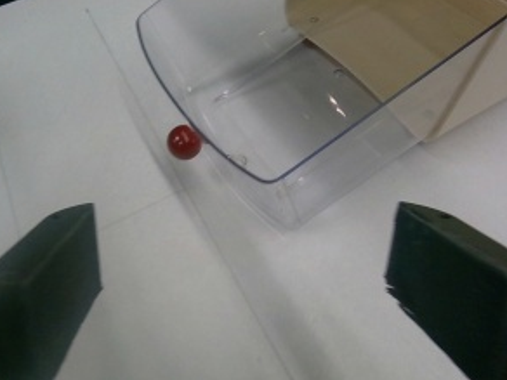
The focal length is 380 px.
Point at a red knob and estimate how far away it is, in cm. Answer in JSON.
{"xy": [184, 143], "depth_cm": 18.1}
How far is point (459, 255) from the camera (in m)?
0.07
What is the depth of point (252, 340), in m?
0.16
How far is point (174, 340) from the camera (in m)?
0.17
